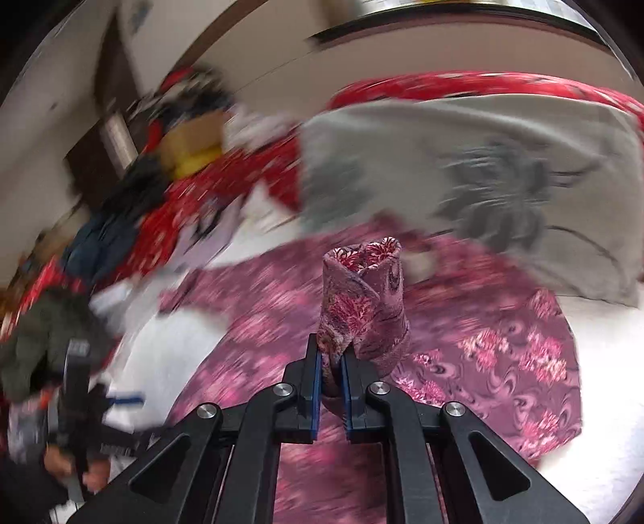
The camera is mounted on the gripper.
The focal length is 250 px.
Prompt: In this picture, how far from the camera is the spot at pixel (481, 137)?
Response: 210 mm

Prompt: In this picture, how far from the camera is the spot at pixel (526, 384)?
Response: 160 mm

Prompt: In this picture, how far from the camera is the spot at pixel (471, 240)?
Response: 250 mm

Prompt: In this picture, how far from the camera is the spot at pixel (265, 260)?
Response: 426 mm

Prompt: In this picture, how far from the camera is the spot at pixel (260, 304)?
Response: 341 mm

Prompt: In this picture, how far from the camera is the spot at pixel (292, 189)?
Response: 564 mm

